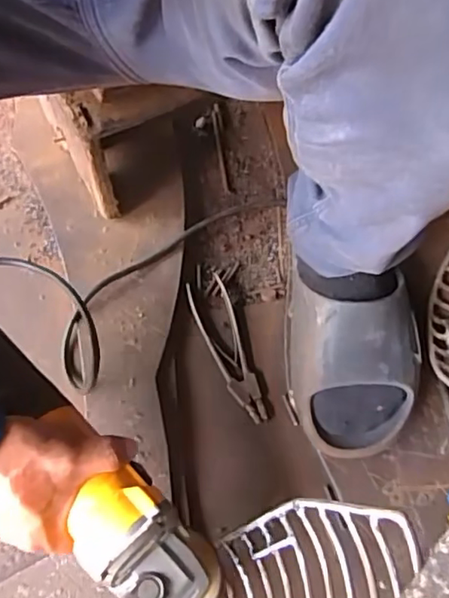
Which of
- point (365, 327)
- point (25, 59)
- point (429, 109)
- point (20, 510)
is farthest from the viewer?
point (365, 327)

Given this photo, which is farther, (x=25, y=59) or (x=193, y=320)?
(x=193, y=320)

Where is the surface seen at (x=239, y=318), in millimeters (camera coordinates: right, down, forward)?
(15, 22, 593)

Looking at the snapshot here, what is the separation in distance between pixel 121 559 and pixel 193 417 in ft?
0.615

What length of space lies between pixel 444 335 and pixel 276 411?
6.87 inches

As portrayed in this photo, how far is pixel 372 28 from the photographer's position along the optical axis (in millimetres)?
175

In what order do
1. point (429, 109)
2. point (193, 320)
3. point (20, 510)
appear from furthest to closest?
point (193, 320) → point (20, 510) → point (429, 109)

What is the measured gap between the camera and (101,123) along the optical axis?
53.1 centimetres

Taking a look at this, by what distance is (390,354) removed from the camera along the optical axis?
50.1cm

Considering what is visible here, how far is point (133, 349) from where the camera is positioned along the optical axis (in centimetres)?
56.3

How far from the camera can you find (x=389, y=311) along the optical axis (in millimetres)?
504

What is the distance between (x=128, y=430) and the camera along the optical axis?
52.4 cm

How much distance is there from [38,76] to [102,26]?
71 millimetres

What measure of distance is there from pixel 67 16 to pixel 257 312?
12.80 inches

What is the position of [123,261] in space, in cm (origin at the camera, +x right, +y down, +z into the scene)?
(-10.7, -3.8, 61.4)

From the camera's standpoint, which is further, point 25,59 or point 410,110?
point 25,59

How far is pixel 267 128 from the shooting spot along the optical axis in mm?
711

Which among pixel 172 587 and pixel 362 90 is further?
pixel 172 587

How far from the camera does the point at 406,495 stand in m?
0.491

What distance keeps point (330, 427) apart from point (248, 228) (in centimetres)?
26.2

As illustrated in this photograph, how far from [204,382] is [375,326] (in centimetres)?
17.1

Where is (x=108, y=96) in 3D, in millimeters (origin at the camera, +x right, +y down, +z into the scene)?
(-104, -180, 527)

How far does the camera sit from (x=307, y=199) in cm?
45.3
